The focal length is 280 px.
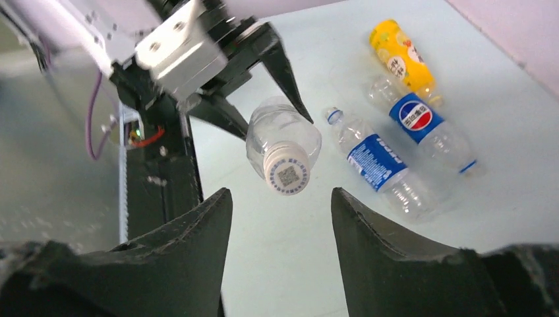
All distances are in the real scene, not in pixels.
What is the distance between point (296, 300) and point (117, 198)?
1.087 ft

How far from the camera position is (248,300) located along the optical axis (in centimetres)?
38.8

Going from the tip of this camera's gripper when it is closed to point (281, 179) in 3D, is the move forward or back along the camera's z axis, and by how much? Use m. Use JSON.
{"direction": "forward", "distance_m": 0.030}

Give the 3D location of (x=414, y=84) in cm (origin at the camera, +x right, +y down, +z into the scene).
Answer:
(25.1, -14.1, 53.5)

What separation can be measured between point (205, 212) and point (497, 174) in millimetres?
536

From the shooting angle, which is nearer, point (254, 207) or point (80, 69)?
point (254, 207)

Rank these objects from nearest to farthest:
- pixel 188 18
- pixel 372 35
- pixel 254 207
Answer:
pixel 188 18
pixel 254 207
pixel 372 35

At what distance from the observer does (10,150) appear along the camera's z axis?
533 mm

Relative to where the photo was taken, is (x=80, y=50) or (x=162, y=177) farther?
(x=80, y=50)

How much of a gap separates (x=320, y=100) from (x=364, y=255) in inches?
20.09

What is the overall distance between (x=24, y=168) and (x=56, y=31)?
34.1cm

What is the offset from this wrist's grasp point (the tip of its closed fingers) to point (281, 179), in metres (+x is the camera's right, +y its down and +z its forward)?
(0.001, -0.005, 0.030)

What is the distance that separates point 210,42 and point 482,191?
484mm

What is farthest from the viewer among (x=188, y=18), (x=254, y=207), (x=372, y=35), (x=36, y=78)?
(x=36, y=78)

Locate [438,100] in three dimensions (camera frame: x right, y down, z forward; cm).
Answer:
(28.9, -10.8, 51.9)

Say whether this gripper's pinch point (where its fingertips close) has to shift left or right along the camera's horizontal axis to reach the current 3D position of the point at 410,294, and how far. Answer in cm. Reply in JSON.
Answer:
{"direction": "right", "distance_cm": 2.7}

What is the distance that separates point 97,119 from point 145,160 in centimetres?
16.1

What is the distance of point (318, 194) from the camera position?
1.528ft

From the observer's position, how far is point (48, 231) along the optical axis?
444mm

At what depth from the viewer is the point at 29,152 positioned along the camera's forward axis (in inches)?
20.77

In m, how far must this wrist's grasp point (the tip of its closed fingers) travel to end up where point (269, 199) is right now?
0.32

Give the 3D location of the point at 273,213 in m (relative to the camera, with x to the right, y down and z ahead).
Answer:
(-0.013, 0.087, 0.451)

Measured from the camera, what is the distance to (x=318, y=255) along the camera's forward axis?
0.41 m

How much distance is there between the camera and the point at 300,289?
0.39m

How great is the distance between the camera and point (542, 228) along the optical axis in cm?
42.3

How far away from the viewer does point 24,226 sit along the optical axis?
45.1cm

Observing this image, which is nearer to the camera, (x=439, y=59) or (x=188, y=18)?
(x=188, y=18)
